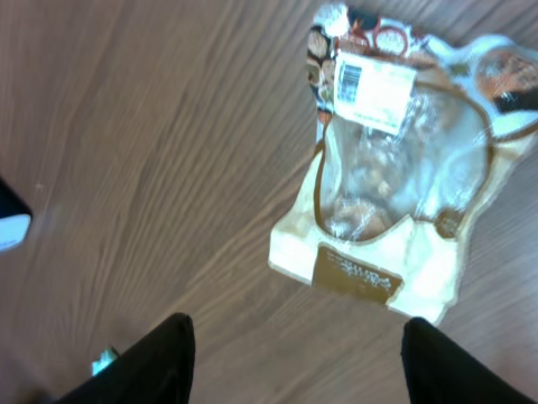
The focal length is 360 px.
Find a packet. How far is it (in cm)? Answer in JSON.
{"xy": [434, 110], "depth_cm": 21.8}
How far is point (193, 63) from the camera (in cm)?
30.5
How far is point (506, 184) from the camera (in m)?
0.24
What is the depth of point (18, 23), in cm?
37.1
